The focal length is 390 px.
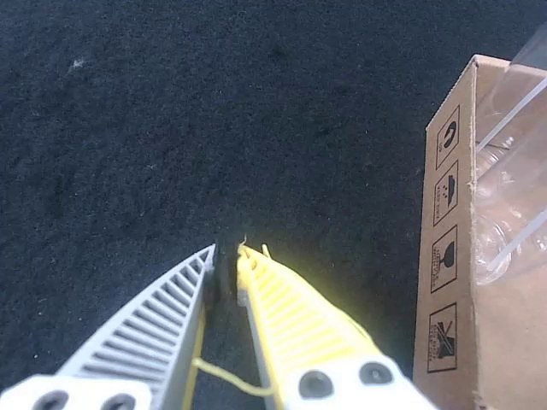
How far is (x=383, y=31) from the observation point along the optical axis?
25.5cm

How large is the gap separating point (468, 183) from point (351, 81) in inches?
4.20

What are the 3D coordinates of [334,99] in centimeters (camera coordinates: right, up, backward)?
(4.1, 5.8, -22.6)

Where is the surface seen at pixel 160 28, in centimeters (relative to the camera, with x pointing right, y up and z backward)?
(-6.6, 10.9, -24.7)

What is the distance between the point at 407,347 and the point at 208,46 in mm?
199

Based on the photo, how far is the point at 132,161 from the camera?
0.200 meters

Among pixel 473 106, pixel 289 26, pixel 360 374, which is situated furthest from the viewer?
pixel 289 26

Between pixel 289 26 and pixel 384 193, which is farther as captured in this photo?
pixel 289 26

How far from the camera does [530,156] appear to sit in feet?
0.686

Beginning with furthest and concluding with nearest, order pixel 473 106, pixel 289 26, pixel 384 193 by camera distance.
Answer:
1. pixel 289 26
2. pixel 384 193
3. pixel 473 106

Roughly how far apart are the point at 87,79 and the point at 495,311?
242 mm

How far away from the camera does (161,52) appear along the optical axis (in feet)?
0.776

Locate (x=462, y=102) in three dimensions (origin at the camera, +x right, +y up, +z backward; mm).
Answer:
(90, 44, -177)

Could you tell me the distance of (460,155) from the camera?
16.6cm

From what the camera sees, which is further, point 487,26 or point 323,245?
point 487,26

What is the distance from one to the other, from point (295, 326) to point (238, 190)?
4.32 inches

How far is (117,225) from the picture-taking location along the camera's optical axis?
18.4 centimetres

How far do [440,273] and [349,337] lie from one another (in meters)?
0.089

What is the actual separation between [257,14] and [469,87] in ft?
0.481

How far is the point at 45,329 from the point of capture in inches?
6.40

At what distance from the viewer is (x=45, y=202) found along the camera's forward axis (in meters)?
0.187

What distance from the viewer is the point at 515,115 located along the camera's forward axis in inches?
7.56
